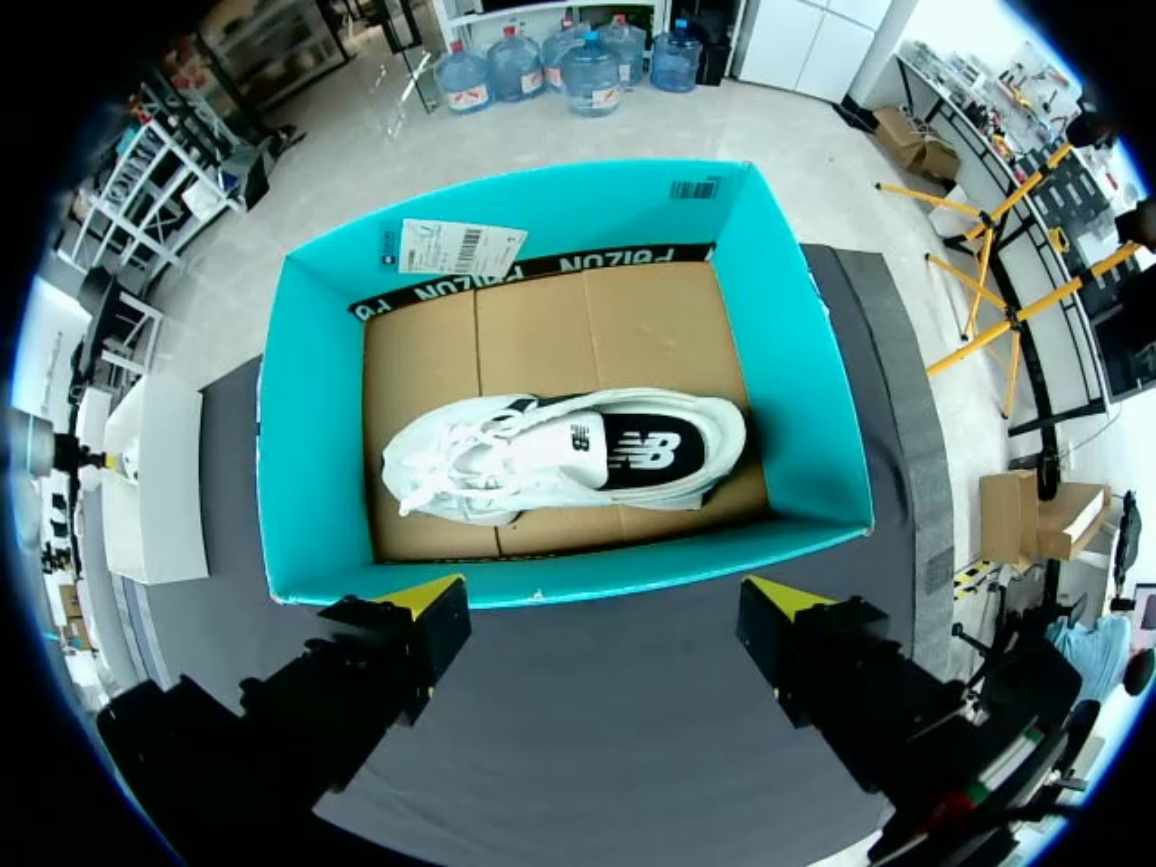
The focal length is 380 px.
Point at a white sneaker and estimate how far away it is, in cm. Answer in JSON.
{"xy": [479, 459], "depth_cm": 25.7}
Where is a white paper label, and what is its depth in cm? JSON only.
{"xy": [436, 244], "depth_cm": 27.2}
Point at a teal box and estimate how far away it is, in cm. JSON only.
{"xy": [633, 203], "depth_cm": 26.7}
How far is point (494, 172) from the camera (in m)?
1.325
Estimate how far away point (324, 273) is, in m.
0.255
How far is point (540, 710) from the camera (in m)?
0.308
